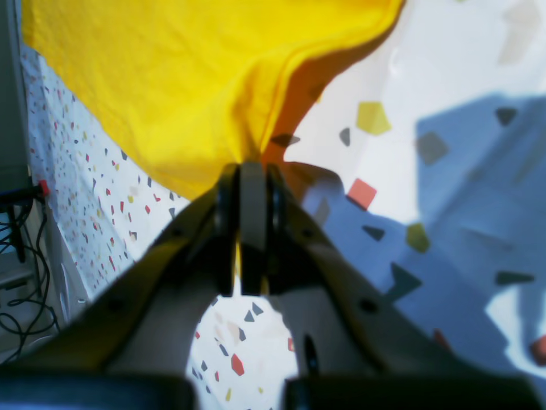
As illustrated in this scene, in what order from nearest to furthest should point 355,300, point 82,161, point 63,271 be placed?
point 355,300 → point 82,161 → point 63,271

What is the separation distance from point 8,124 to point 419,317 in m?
0.796

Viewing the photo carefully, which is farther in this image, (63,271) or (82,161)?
(63,271)

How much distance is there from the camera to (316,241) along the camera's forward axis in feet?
0.277

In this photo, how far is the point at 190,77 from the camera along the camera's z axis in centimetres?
16.5

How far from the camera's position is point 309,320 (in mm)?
81

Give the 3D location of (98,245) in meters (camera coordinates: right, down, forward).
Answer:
(-0.223, 0.052, 0.376)

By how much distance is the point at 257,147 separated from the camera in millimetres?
122

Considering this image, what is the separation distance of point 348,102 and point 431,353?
0.079 metres

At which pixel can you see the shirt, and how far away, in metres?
(176, 85), 0.177 metres

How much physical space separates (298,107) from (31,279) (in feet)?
4.472

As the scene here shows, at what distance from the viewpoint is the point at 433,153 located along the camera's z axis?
3.63 inches

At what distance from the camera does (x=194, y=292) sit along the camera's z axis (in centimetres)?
8.7

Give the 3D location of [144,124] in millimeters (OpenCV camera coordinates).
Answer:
(-91, -57, 212)

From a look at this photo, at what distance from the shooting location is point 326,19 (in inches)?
4.10

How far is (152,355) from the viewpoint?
6.3 cm

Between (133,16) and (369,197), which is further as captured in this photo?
(133,16)

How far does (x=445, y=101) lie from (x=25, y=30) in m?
0.535
